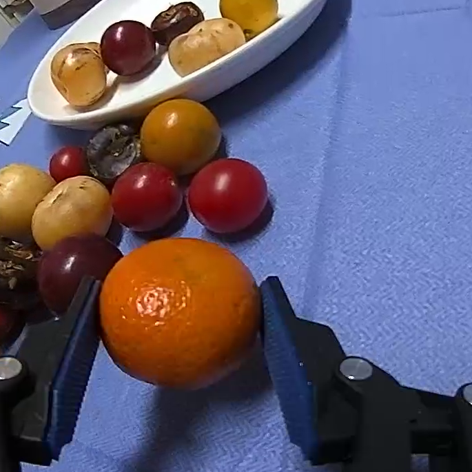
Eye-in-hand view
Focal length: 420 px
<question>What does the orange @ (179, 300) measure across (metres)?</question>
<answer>0.043m</answer>
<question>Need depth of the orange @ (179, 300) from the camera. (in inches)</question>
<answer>4.0in</answer>
